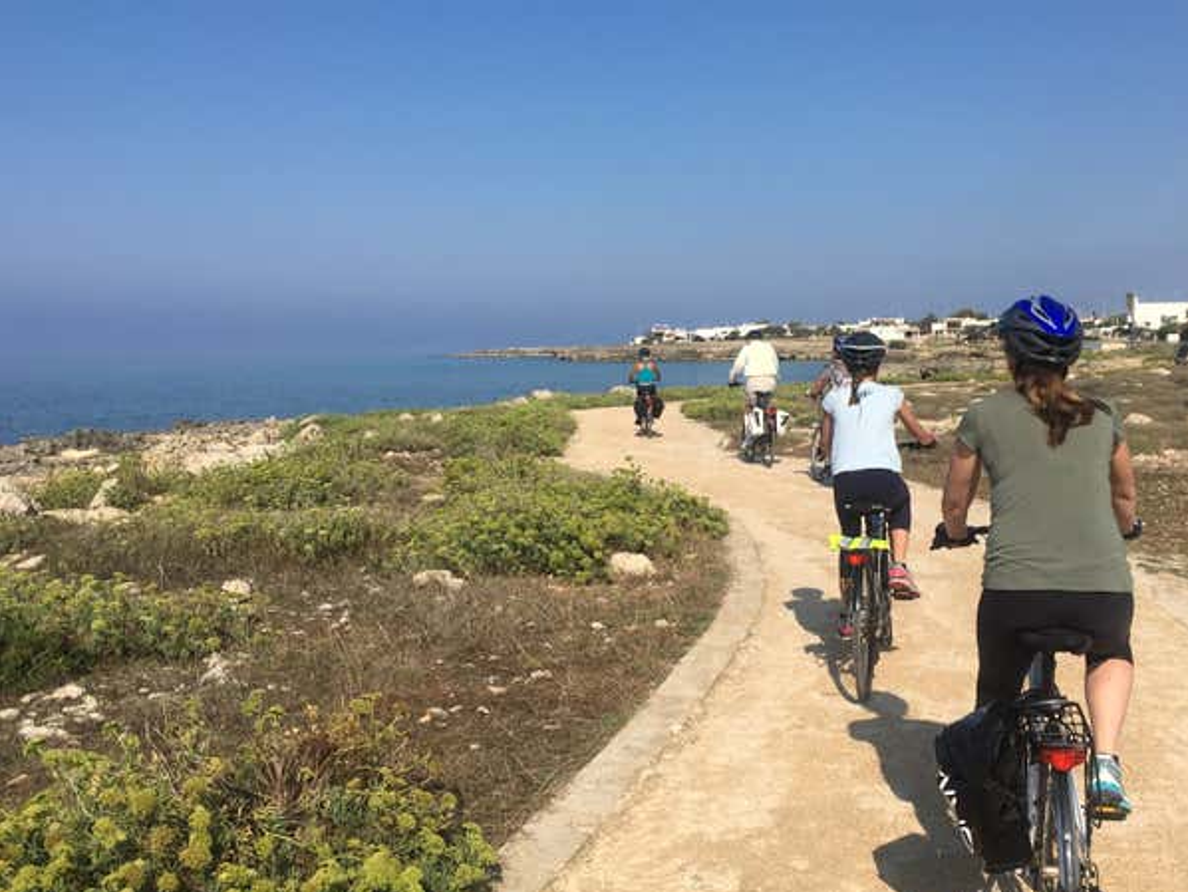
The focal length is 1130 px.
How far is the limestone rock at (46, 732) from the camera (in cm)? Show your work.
Opposite edges: (17, 733), (69, 736)
Physical size ≈ 28.0 cm
Apparent size = √((69 − 17)² + (736 − 733)²) = 52 px
Distance from the camera = focal length × physical size / apparent size = 1130 × 28.0 / 52 = 608.5 cm
